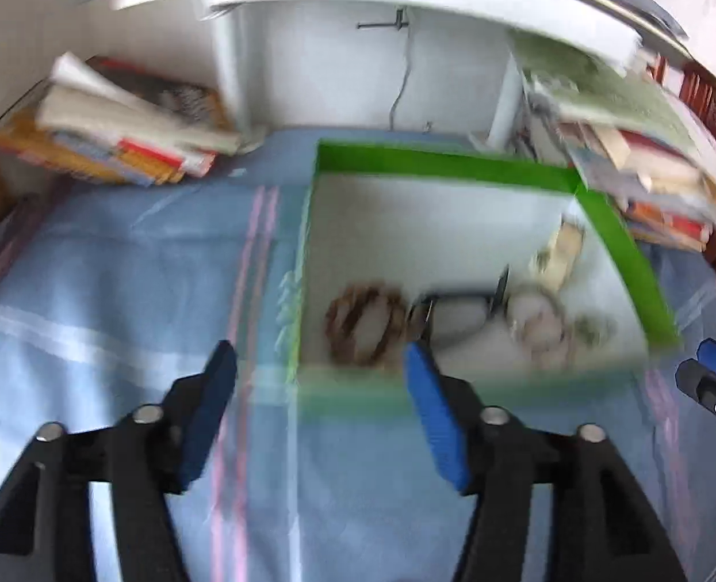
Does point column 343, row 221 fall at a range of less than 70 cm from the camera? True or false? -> true
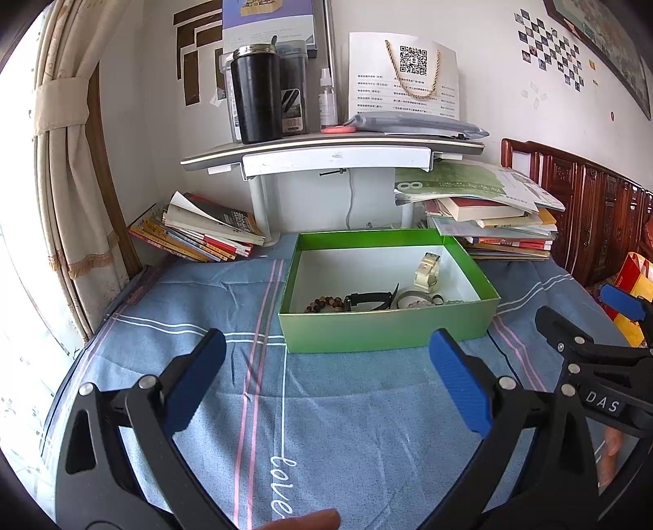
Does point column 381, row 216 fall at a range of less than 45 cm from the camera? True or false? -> false
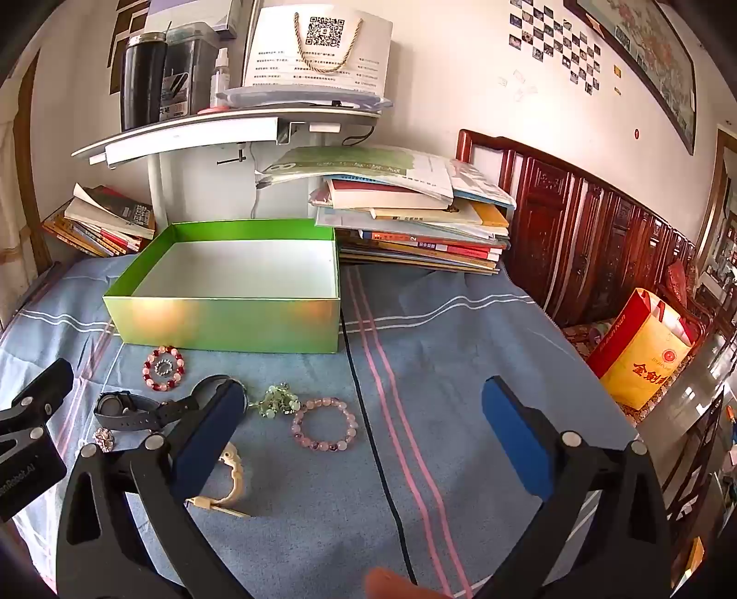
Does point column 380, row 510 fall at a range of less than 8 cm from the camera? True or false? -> false
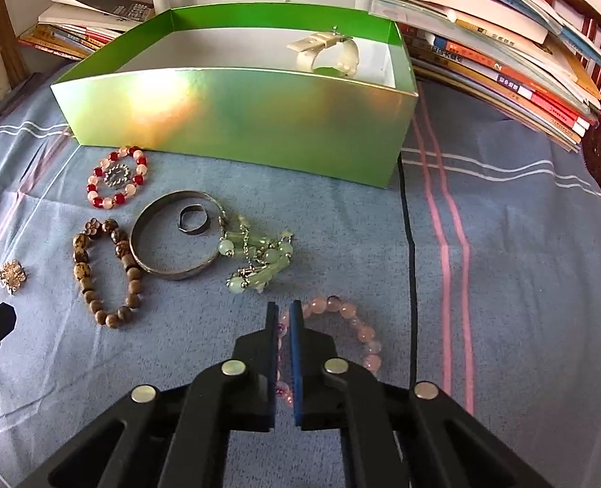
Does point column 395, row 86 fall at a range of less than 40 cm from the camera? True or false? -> true
